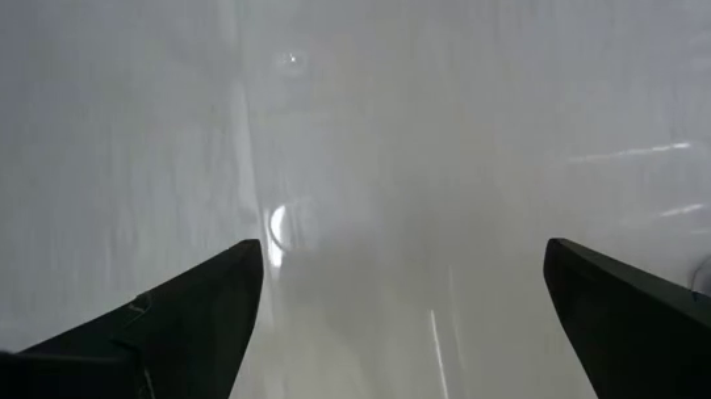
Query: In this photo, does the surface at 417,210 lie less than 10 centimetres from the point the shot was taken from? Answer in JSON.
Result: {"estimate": false}
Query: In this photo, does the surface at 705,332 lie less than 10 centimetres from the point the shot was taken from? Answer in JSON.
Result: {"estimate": true}
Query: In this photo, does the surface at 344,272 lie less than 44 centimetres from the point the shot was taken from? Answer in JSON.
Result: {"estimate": true}
